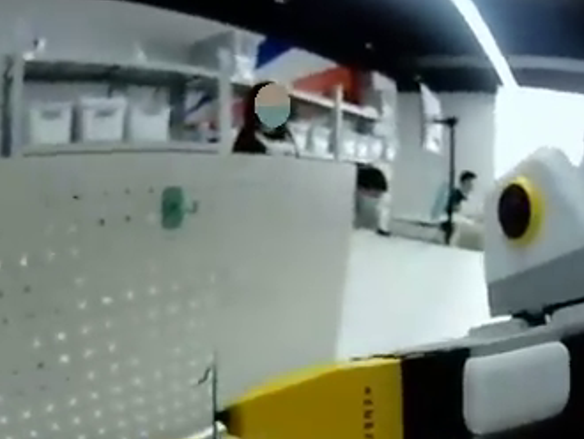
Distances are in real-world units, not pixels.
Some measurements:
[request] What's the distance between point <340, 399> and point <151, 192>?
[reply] 0.310 meters
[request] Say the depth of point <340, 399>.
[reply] 0.086 meters
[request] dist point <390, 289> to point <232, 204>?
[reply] 0.862 meters
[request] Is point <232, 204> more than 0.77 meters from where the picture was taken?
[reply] no
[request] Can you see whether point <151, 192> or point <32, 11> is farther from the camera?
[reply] point <32, 11>
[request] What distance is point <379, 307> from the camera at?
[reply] 1.002 meters
